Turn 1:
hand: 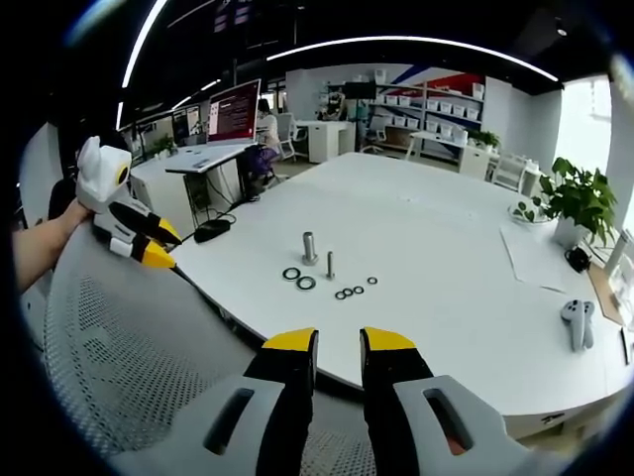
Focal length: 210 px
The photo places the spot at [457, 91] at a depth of 133.0 inches.
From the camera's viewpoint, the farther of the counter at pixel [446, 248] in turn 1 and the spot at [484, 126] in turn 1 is the spot at [484, 126] in turn 1.
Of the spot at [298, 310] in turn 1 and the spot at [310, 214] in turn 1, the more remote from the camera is the spot at [310, 214] in turn 1.
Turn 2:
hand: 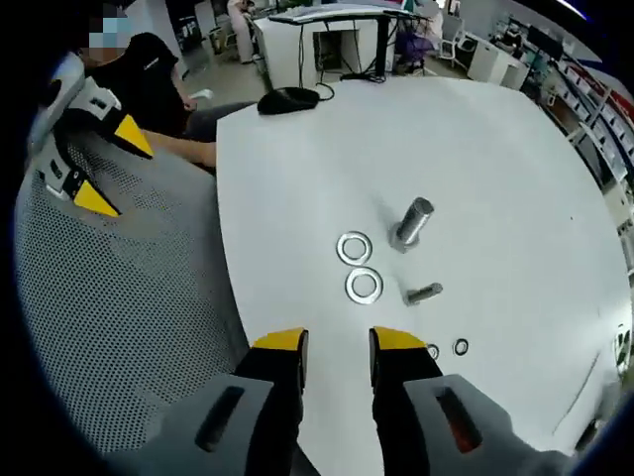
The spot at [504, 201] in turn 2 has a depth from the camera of 8.7 inches.
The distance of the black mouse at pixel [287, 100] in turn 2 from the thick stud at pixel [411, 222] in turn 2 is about 11.6 inches.
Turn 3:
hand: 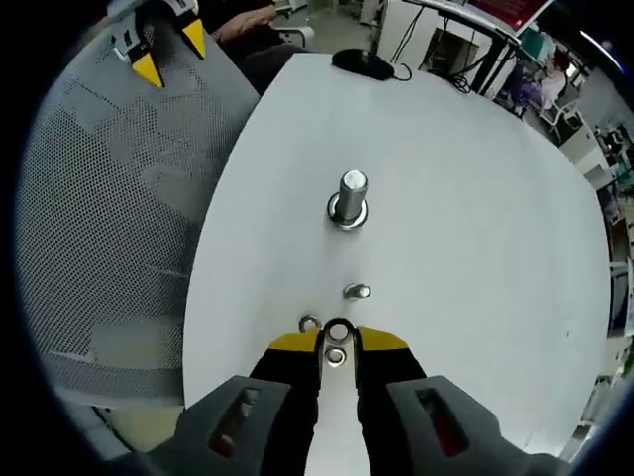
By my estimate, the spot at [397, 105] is 10.0 inches from the camera.
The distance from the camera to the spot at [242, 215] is 7.9 inches.
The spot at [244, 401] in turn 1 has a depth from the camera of 1.9 inches.
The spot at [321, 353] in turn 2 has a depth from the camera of 6.6 inches.
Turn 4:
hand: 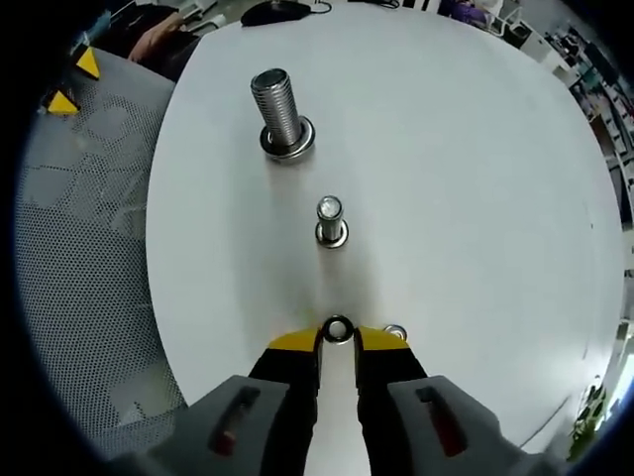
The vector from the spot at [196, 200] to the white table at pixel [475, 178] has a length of 9.1 inches.
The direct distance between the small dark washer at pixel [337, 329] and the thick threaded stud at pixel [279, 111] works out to 5.2 inches.
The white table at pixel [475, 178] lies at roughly 5.5 inches from the camera.
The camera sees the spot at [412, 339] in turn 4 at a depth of 4.9 inches.
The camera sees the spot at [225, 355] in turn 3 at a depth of 6.3 inches.
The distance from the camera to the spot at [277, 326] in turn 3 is 6.7 inches.
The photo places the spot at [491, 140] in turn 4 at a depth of 5.8 inches.
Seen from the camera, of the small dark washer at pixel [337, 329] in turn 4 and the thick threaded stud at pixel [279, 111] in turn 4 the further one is the small dark washer.
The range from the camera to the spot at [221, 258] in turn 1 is 17.2 inches.
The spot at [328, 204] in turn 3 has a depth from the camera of 7.3 inches.
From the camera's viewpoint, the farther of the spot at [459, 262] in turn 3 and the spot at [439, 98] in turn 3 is the spot at [439, 98] in turn 3.
